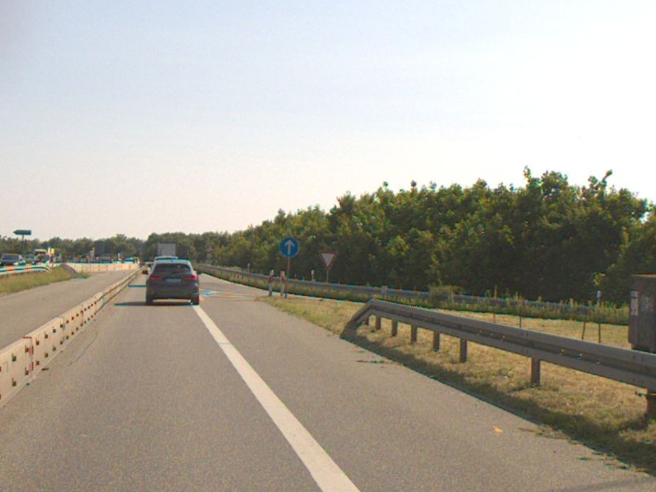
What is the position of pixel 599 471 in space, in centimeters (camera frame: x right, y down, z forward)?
(199, 159, 1061)

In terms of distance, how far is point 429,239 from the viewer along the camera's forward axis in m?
74.6

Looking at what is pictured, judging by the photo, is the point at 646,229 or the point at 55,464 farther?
the point at 646,229

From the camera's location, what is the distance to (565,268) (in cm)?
6680

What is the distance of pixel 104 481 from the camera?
9.33 m

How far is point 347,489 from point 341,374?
9672 millimetres

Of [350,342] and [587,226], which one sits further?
[587,226]

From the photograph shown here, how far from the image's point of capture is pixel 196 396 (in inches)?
613

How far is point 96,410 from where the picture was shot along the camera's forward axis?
13.9 meters

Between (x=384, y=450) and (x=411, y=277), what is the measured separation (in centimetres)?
6352

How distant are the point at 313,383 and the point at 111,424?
17.1ft

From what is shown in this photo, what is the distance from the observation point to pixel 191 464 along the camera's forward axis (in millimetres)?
10342

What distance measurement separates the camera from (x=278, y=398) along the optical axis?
15470 mm

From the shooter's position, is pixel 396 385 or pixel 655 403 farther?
pixel 396 385

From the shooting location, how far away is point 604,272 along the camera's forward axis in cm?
6436

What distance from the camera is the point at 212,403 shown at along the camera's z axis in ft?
48.7

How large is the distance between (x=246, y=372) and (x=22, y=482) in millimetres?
9715

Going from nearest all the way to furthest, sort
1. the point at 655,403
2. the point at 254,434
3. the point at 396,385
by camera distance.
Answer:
the point at 254,434 < the point at 655,403 < the point at 396,385

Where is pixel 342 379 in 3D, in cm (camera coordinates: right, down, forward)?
(17, 164, 1818)

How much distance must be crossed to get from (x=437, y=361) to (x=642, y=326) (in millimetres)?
5389

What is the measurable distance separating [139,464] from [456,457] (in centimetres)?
253

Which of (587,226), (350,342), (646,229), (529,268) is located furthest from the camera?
(529,268)

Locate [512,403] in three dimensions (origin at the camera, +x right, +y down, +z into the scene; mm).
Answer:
(2002, 1631, 15564)
